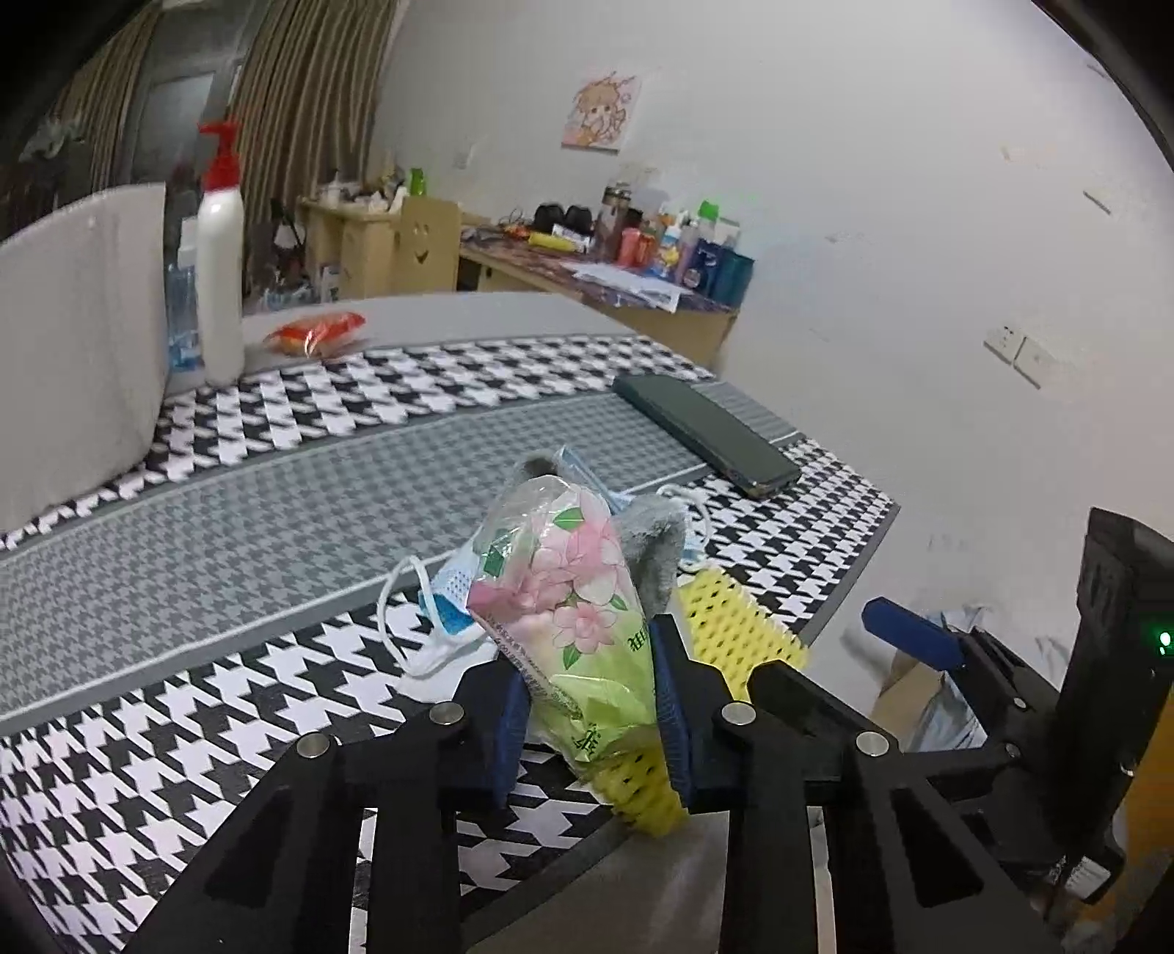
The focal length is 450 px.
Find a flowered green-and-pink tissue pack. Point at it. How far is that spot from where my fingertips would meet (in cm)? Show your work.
Where the fingertips would meet: pixel (589, 628), depth ≈ 13.1 cm
Flowered green-and-pink tissue pack: pixel (552, 594), depth ≈ 10.1 cm
Forward = object depth - fingertip depth = 10.1 - 13.1 = -3.0 cm
Right of the fingertips ≈ -0.8 cm
Down from the fingertips ≈ -1.6 cm
Total distance = √(forward² + right² + down²) = √((-3.0)² + (-0.8)² + (-1.6)²) = 3.5 cm
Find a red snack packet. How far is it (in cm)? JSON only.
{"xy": [320, 336], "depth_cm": 29.4}
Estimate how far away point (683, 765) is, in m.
0.071
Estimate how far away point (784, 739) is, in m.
0.069
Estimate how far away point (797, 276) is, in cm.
93.5
